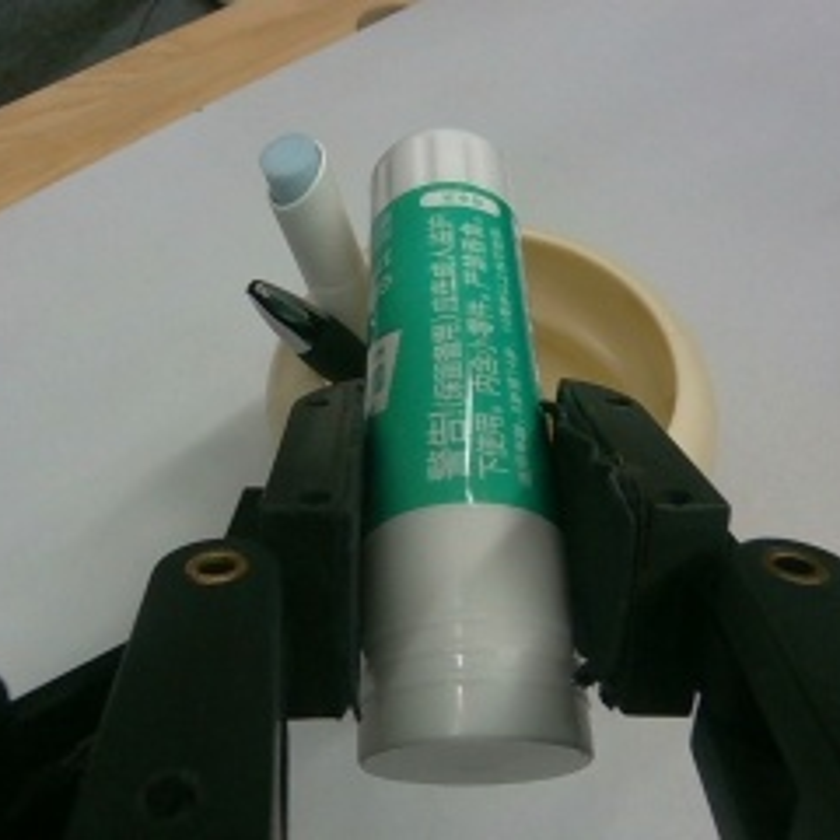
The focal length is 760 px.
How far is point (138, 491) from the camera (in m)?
0.255
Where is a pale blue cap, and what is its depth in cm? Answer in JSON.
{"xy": [292, 152], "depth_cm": 12.9}
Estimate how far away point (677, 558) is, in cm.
7.3
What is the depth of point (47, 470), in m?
0.259
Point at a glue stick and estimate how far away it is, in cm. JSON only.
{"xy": [474, 701], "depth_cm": 7.7}
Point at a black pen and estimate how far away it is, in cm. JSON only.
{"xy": [313, 334], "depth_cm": 15.0}
